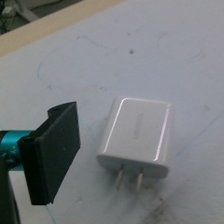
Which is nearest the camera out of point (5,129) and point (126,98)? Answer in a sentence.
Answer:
That would be point (126,98).
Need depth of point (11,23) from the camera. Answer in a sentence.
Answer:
Its depth is about 175.7 cm.
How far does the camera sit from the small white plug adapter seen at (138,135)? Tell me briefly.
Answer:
Roughly 12.5 cm from the viewpoint.
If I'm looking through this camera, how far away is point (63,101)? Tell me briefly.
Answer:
Somewhere near 18.4 cm.
